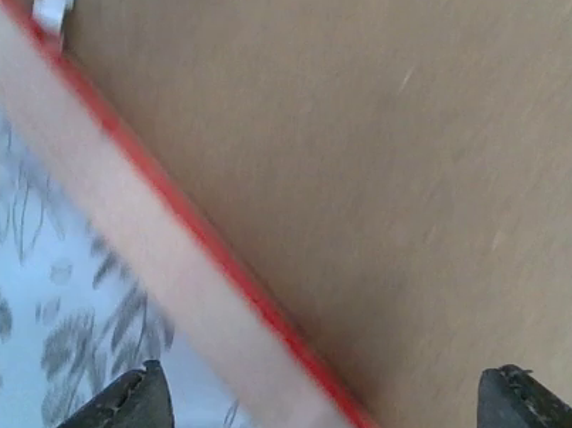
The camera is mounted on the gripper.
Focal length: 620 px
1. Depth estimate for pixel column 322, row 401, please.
12.1 centimetres
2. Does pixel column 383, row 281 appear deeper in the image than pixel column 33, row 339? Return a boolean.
False
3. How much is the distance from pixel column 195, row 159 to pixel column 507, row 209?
6.6 centimetres
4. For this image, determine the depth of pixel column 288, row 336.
12.7 centimetres
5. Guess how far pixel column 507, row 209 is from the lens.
12.2 centimetres
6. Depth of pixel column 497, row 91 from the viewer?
11.9 centimetres
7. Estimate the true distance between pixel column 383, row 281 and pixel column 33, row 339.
8.8 centimetres
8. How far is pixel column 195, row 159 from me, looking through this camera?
13.2 centimetres
